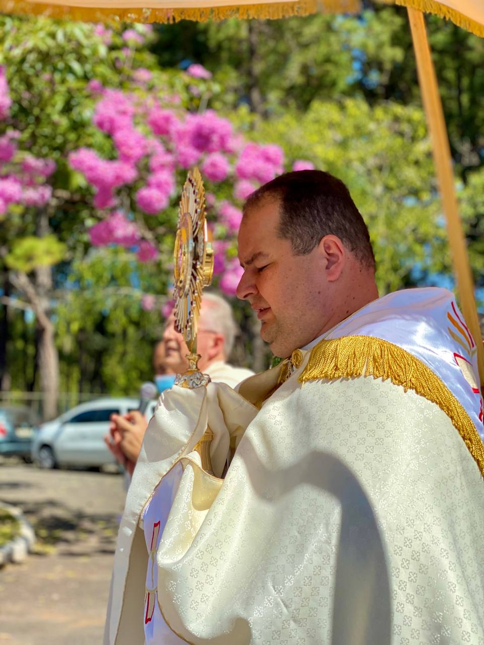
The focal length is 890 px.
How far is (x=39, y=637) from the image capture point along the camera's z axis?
6520 mm

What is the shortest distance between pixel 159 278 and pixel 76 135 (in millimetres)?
3666

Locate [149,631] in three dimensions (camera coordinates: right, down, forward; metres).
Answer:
(-0.21, 0.71, 2.06)

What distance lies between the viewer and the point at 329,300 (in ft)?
7.20

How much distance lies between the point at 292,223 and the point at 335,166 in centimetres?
1128

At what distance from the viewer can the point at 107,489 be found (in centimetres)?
1639

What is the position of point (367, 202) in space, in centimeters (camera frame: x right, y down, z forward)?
(190, -183, 1355)

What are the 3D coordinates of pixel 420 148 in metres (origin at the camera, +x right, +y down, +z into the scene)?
(2.86, -2.79, 14.33)

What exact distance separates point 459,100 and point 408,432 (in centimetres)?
2068

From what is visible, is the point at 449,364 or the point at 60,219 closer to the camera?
the point at 449,364

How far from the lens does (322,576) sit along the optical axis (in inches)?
68.3

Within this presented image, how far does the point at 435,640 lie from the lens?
1.67 meters

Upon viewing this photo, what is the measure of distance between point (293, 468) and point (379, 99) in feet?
69.1

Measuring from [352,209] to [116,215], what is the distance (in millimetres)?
6444

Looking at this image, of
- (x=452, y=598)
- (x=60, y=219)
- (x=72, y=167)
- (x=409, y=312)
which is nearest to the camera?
(x=452, y=598)

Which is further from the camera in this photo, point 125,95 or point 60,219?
point 60,219

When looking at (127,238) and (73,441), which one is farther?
(73,441)

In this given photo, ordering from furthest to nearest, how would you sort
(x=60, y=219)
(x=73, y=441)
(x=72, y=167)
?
(x=73, y=441) → (x=60, y=219) → (x=72, y=167)

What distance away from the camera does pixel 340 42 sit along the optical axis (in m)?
19.4

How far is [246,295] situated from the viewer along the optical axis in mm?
2295

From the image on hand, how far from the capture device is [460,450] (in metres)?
1.83

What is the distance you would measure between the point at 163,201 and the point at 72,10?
467 cm

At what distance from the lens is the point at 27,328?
128ft
